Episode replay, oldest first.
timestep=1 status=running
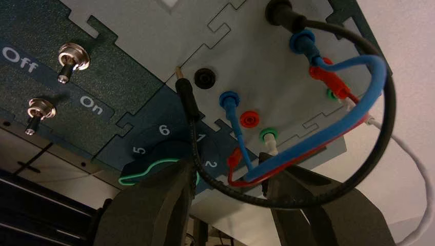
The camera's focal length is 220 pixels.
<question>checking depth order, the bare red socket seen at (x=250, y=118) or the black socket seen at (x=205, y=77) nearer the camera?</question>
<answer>The black socket</answer>
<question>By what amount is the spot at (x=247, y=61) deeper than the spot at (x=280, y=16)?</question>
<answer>31 mm</answer>
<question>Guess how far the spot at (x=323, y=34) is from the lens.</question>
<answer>122 mm</answer>
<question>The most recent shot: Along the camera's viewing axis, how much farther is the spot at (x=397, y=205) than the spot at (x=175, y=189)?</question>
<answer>307 mm</answer>
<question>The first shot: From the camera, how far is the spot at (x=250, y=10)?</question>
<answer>115 mm</answer>
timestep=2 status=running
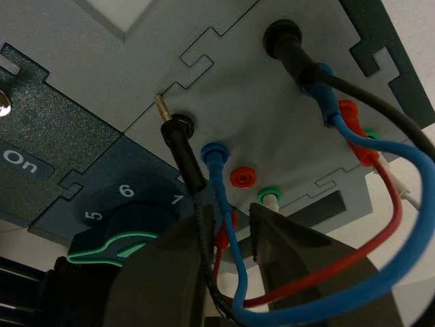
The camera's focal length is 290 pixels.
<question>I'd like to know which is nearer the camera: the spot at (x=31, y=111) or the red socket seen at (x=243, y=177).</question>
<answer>The spot at (x=31, y=111)</answer>
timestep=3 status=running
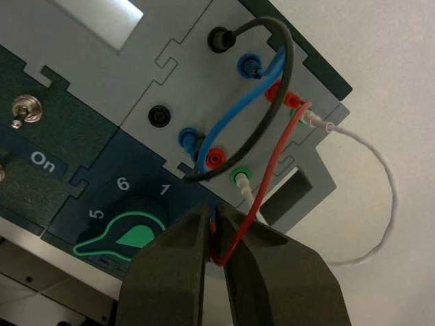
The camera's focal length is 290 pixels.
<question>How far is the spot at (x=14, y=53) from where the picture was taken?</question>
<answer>151 mm</answer>
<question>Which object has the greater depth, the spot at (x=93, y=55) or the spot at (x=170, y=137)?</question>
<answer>The spot at (x=170, y=137)</answer>
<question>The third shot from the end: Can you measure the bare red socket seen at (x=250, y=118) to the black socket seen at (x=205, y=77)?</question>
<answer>46 mm</answer>
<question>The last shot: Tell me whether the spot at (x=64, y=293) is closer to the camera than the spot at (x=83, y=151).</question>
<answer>No</answer>
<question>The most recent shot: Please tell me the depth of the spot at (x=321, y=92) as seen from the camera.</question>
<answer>183 mm</answer>
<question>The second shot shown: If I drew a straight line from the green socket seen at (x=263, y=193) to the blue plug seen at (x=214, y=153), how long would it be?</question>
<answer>42 mm</answer>
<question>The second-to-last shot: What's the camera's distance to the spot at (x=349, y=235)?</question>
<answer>370 mm</answer>
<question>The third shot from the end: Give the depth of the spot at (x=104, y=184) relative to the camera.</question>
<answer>476 mm</answer>
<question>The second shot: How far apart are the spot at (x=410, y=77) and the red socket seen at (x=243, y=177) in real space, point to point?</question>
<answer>86 mm</answer>
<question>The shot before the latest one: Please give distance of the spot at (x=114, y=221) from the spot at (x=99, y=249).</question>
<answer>17 mm</answer>
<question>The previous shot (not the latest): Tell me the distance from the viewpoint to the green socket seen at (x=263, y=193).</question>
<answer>163 mm</answer>
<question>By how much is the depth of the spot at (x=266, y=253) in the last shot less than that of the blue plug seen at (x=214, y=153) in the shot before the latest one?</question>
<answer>55 mm</answer>
